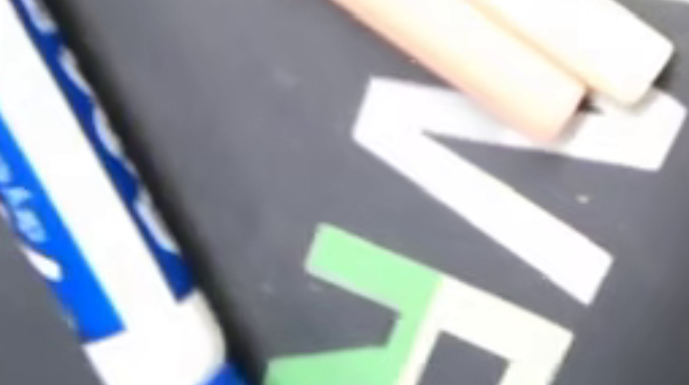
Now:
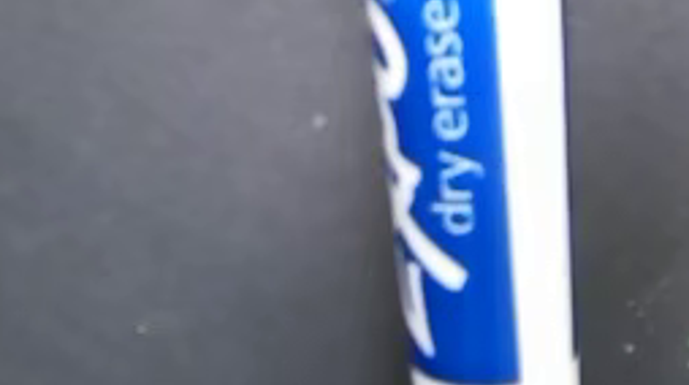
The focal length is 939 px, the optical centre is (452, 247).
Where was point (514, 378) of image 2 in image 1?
[122, 327]
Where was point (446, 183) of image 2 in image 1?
[16, 209]
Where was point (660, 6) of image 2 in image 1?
[165, 43]
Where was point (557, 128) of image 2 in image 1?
[82, 151]
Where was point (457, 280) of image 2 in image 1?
[56, 271]
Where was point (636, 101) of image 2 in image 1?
[183, 112]
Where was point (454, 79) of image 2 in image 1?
out of view
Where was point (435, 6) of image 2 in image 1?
out of view
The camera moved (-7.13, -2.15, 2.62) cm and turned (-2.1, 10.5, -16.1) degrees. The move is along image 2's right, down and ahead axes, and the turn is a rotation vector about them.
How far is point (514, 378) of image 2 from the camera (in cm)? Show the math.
Match in image 1: (122, 327)
Lens distortion: small
Without the rotation = (122, 327) rotated by (2.1, -10.5, 16.1) degrees = (-90, 170)
Shift in x = -90 - 514 = -604 px
Pixels from centre = -90 - 452 = -542 px
Depth = (focal length * move right - pixels from centre * move ahead) / shift = (939 * (-7.13) - (-542) * 2.62) / (-604) = (-6695.07 - (-1420.04)) / (-604) = -5275.03 / (-604) = 8.7 cm
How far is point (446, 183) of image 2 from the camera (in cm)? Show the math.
Match in image 1: (16, 209)
Lens distortion: small
Without the rotation = (16, 209) rotated by (2.1, -10.5, 16.1) degrees = (-178, 9)
Shift in x = -178 - 446 = -624 px
Pixels from centre = -178 - 452 = -630 px
Depth = (focal length * move right - pixels from centre * move ahead) / shift = (939 * (-7.13) - (-630) * 2.62) / (-624) = (-6695.07 - (-1650.6)) / (-624) = -5044.47 / (-624) = 8.1 cm
